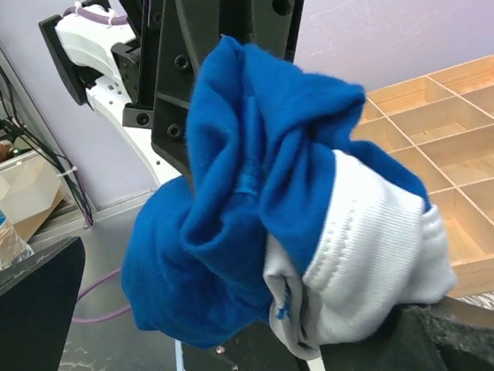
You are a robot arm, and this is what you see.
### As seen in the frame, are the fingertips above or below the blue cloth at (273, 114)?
Below.

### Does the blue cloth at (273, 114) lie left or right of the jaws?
Right.

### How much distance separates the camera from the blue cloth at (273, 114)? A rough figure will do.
Roughly 89 mm.

